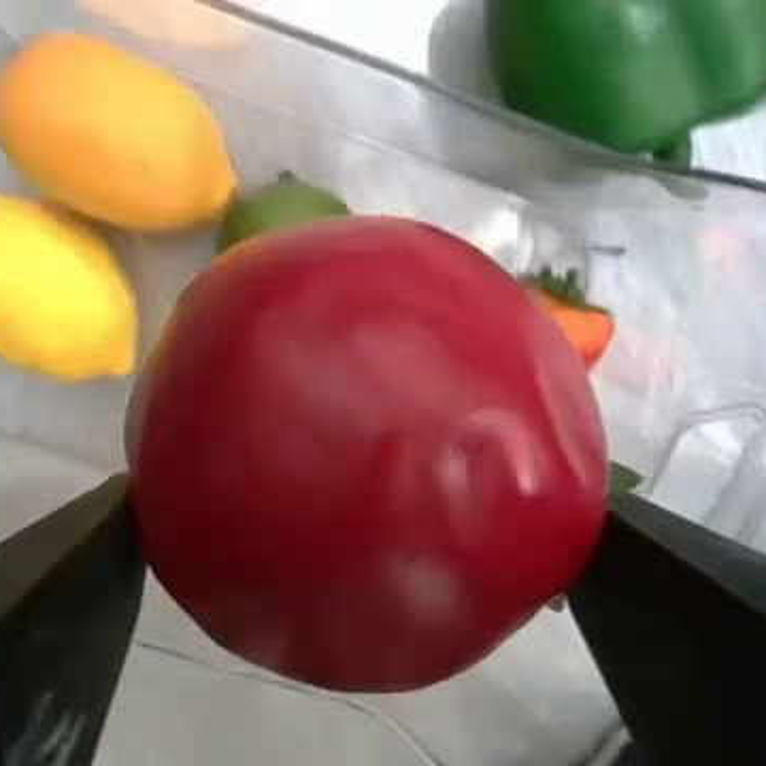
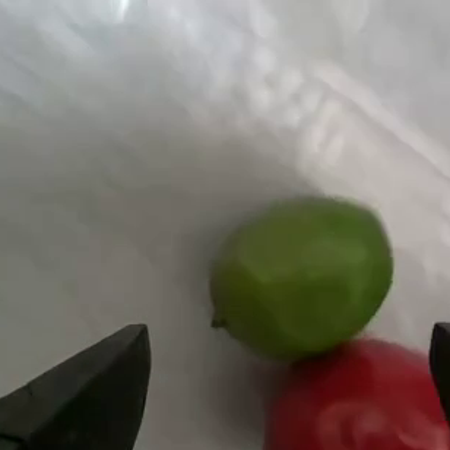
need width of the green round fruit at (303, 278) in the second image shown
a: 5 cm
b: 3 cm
a
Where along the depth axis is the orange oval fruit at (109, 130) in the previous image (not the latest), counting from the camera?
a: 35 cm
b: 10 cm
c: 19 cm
c
